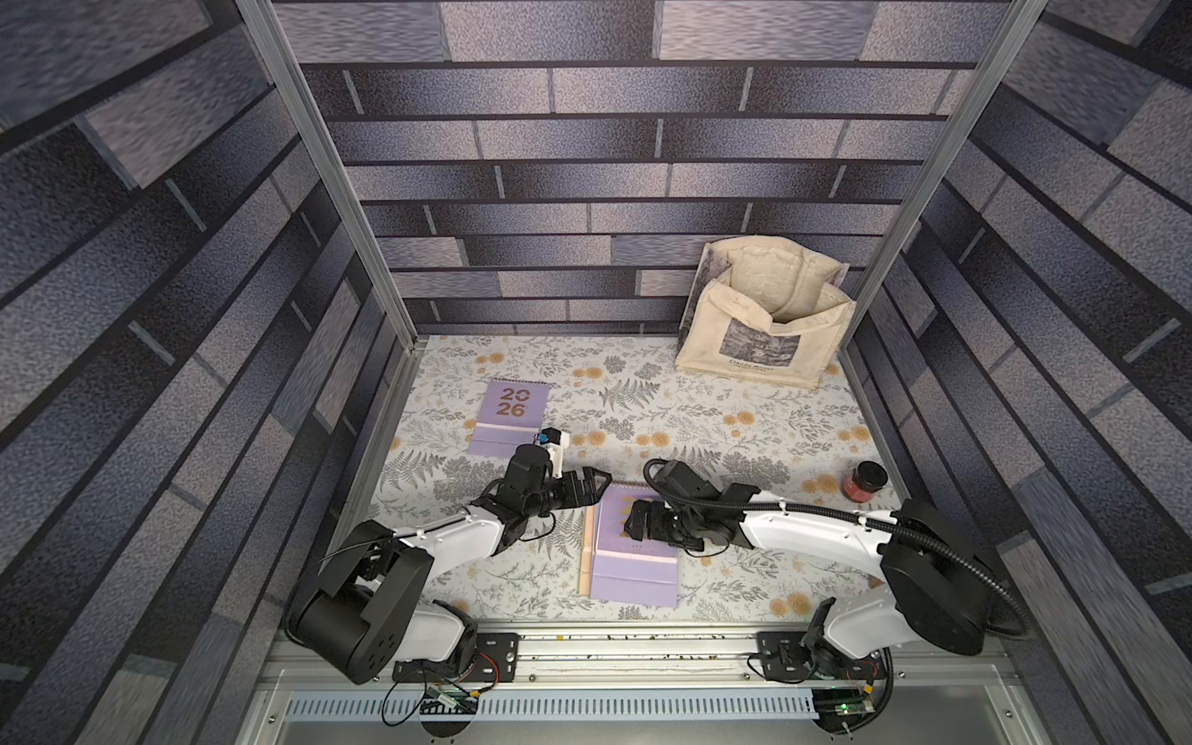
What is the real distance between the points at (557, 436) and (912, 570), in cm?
56.2
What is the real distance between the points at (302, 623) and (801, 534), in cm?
54.2
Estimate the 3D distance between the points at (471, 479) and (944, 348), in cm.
100.1
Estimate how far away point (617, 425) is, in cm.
105.8
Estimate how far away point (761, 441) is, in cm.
103.1
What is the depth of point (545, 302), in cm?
119.2
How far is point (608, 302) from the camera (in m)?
1.194
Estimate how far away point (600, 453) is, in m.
1.010
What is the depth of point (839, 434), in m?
1.041
